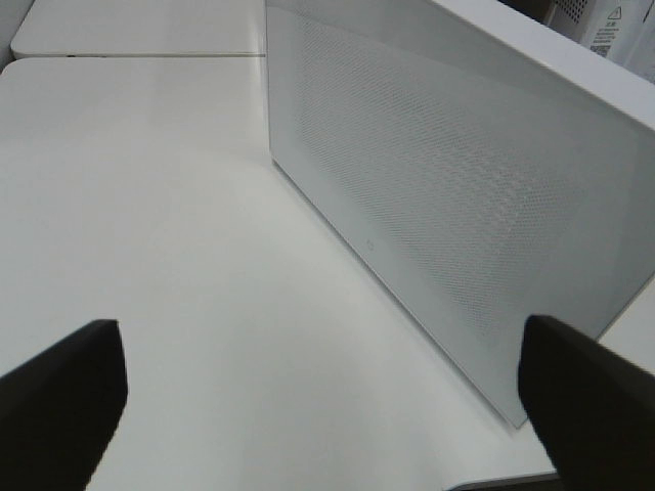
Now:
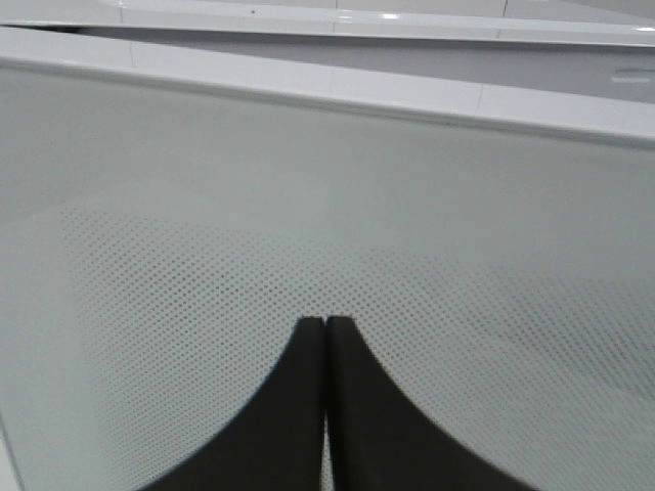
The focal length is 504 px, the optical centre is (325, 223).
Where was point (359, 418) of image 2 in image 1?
on the gripper
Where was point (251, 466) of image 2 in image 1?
on the gripper
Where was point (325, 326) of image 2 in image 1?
on the gripper
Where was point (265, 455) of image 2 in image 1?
on the gripper
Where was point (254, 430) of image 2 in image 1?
on the gripper
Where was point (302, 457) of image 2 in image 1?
on the gripper
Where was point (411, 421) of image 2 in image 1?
on the gripper
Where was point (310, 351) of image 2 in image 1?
on the gripper
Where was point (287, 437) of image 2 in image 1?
on the gripper
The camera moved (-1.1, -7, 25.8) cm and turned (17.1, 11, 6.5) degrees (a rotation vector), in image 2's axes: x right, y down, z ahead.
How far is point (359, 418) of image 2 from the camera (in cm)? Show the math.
Same point in image 1: it moves with the camera, so can't triangulate
Depth ~ 7.6 cm
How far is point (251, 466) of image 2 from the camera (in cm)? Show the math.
Same point in image 1: it moves with the camera, so can't triangulate
Depth ~ 6.3 cm
